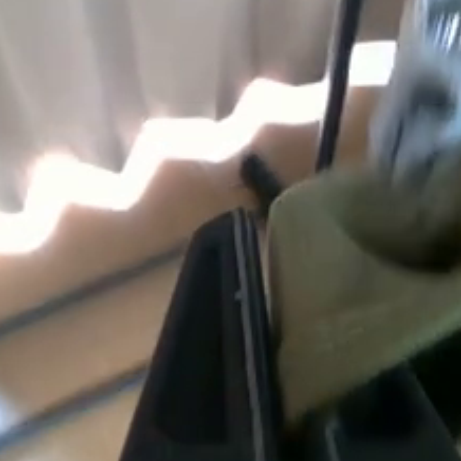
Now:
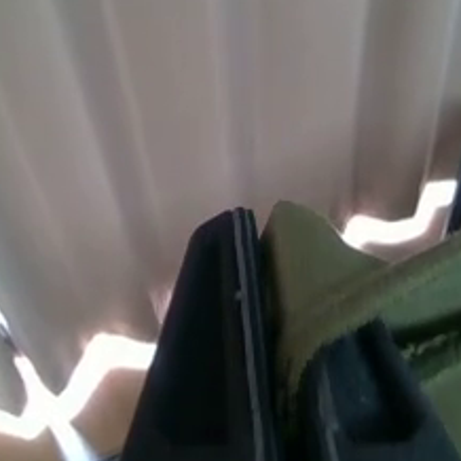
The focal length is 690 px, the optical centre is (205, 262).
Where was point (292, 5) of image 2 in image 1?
out of view
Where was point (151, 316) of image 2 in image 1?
[13, 189]
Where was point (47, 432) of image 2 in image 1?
out of view
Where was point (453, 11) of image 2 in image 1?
out of view
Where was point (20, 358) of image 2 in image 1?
out of view
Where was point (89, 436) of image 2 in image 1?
out of view
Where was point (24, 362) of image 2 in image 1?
out of view
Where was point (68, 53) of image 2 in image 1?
out of view
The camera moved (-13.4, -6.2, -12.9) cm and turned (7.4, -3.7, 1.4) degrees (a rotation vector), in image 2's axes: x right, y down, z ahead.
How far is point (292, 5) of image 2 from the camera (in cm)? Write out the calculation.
Match in image 1: out of view, so can't triangulate
Depth by eye ≈ 84.5 cm
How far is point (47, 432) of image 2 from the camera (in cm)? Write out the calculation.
Match in image 1: out of view, so can't triangulate
Depth by eye ≈ 116.4 cm
